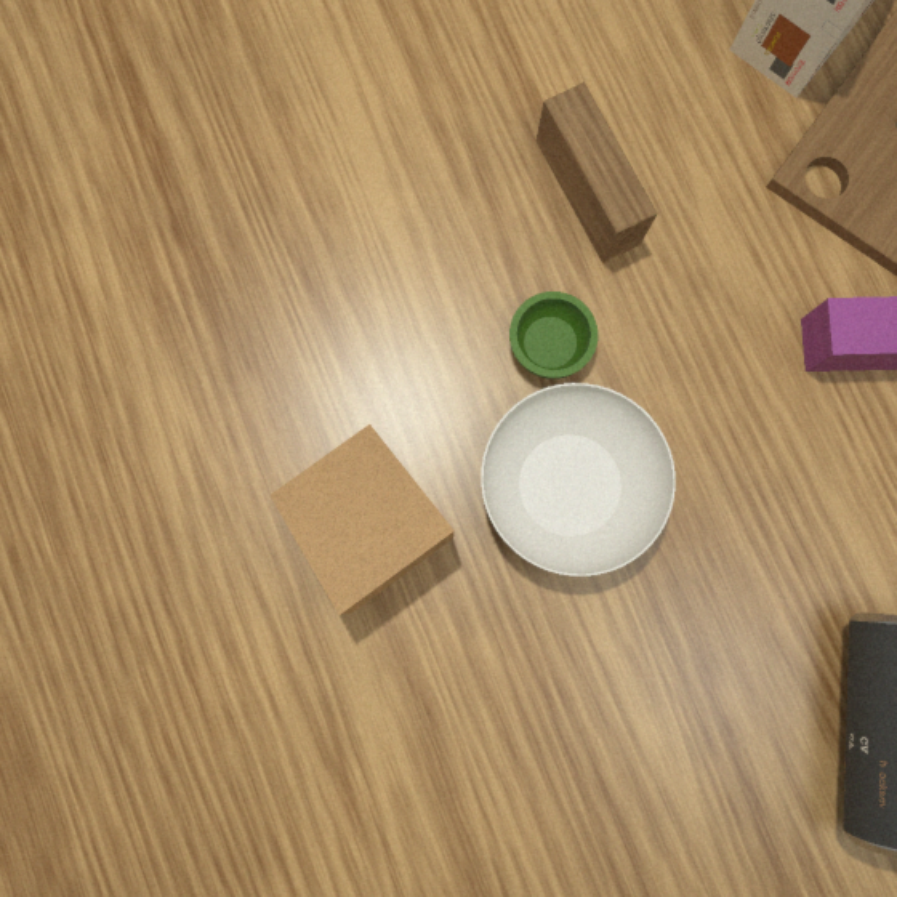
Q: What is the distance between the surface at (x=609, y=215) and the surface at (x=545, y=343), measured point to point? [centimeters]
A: 8.5 centimeters
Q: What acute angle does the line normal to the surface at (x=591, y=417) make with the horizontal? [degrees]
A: 43°
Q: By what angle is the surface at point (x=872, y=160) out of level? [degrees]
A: 0°
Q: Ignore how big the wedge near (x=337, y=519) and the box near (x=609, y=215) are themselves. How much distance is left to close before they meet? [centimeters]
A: 17.5 centimeters
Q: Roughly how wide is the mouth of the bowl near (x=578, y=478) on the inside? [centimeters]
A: 10.6 centimeters
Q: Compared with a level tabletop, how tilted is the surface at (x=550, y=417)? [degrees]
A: 47°
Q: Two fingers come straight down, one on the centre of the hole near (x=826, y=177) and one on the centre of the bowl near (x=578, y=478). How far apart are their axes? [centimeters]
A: 24.9 centimeters
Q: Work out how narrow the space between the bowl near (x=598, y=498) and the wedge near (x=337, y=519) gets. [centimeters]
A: 2.2 centimeters
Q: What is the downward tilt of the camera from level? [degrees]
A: 81°
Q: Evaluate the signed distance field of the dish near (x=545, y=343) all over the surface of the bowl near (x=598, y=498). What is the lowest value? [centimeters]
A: 1.3 centimeters
